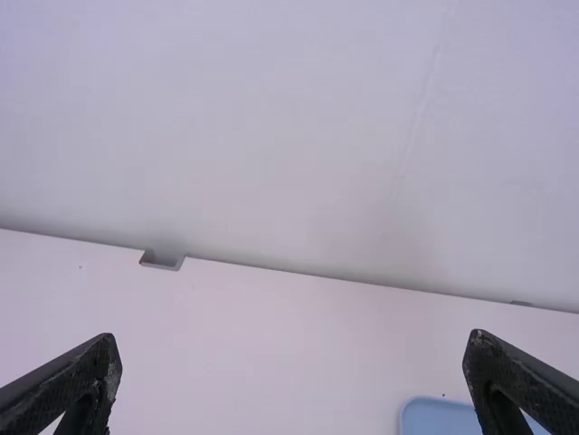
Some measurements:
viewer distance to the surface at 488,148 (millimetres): 417
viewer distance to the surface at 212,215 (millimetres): 530
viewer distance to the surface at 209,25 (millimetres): 370
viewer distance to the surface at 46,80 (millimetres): 429
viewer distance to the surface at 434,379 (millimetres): 442
